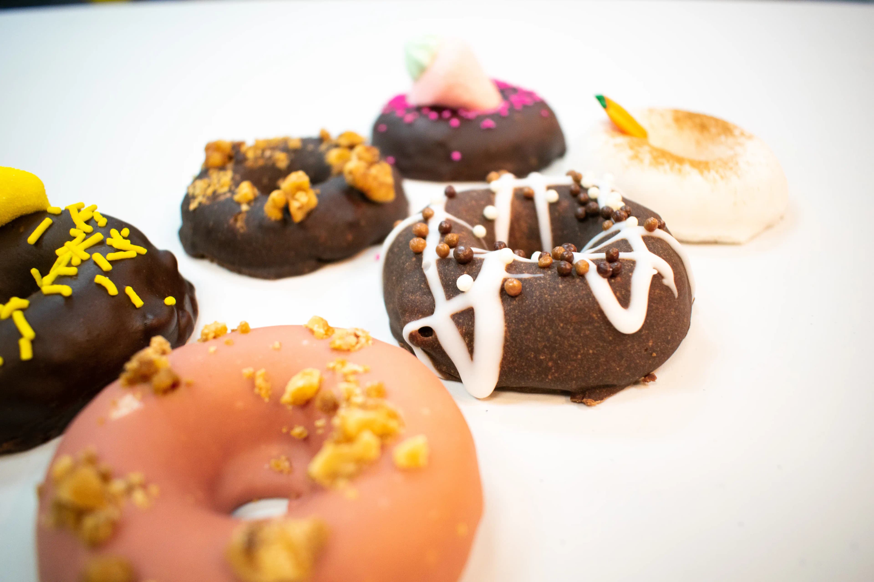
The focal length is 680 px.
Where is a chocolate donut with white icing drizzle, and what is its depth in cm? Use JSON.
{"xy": [558, 295], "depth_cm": 17.9}
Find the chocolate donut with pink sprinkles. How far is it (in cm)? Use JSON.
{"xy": [464, 120], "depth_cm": 26.9}
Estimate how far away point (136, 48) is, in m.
0.368
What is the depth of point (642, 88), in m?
0.346
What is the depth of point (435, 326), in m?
0.186
